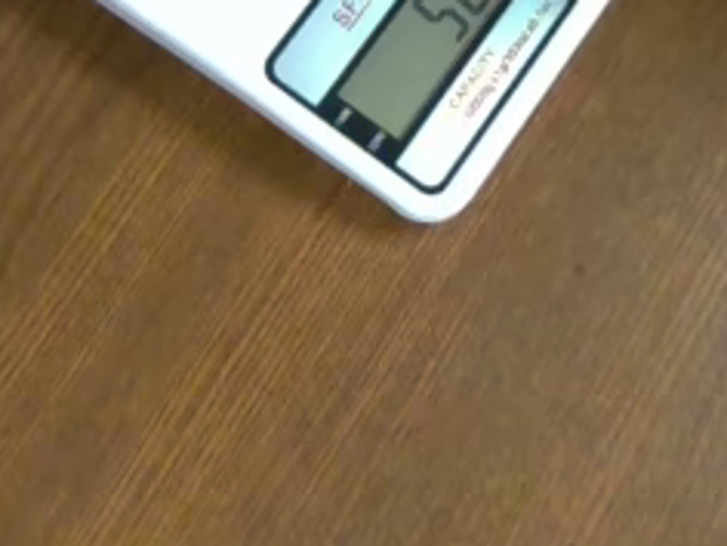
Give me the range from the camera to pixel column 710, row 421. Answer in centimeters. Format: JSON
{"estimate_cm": 26.4}

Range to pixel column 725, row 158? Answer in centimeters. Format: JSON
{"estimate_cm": 27.5}

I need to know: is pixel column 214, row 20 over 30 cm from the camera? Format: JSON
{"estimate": false}

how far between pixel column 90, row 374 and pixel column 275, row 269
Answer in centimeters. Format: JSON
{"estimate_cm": 5.5}

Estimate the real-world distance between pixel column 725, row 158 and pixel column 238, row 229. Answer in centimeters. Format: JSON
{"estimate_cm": 13.7}

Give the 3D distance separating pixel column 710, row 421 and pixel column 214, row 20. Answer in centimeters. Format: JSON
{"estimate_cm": 16.8}

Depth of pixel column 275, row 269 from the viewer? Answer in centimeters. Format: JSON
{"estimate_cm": 27.2}

